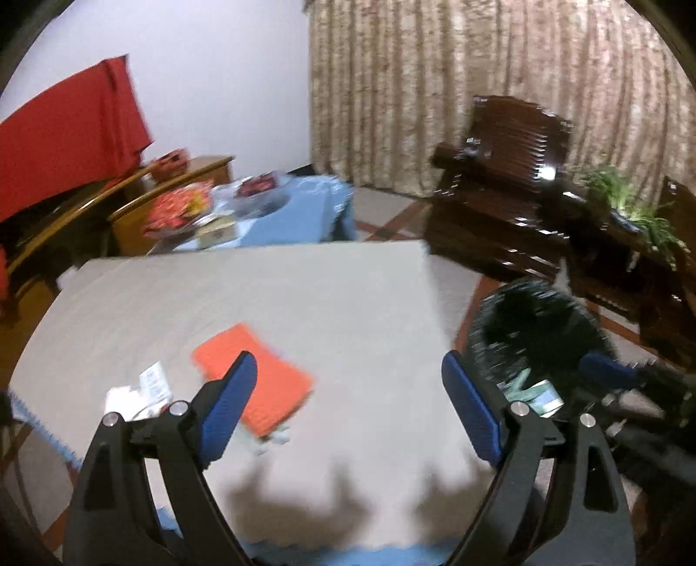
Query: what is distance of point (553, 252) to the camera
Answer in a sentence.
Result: The camera's distance to point (553, 252) comes out to 1042 mm.
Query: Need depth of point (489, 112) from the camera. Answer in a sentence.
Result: In camera coordinates, point (489, 112) has a depth of 1337 mm.
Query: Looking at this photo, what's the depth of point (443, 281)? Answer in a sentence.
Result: In camera coordinates, point (443, 281) has a depth of 1325 mm.
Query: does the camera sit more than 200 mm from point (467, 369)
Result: no
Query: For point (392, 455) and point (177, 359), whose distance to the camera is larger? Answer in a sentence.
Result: Of the pair point (392, 455) and point (177, 359), the one farther out is point (177, 359).
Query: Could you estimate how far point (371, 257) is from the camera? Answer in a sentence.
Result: Point (371, 257) appears at a camera distance of 608 mm.
